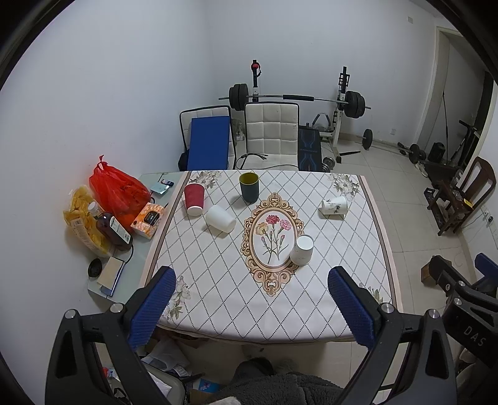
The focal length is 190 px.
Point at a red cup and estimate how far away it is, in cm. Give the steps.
Position in the image: (193, 199)
Edges: (192, 216), (194, 182)
Size in pixels = sqrt((194 - 192)^2 + (216 - 182)^2) = 34 px
Real size: about 13.3 cm
Depth = focal length * real size / size in pixels = 190 * 13.3 / 34 = 74.3 cm
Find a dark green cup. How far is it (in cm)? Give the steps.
Position in the image: (249, 186)
Edges: (247, 172), (253, 203)
Size in pixels = sqrt((253 - 247)^2 + (203 - 172)^2) = 32 px
Real size: about 12.0 cm
Depth = focal length * real size / size in pixels = 190 * 12.0 / 32 = 71.2 cm
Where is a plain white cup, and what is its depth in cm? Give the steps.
Position in the image: (220, 219)
Edges: (207, 211), (232, 229)
Size in pixels = sqrt((232 - 207)^2 + (229 - 211)^2) = 31 px
Real size: about 10.7 cm
Depth = focal length * real size / size in pixels = 190 * 10.7 / 31 = 65.6 cm
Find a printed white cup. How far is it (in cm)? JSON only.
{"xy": [334, 205], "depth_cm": 64.0}
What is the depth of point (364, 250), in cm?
57.1
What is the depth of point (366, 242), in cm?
59.0
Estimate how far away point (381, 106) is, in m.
1.85
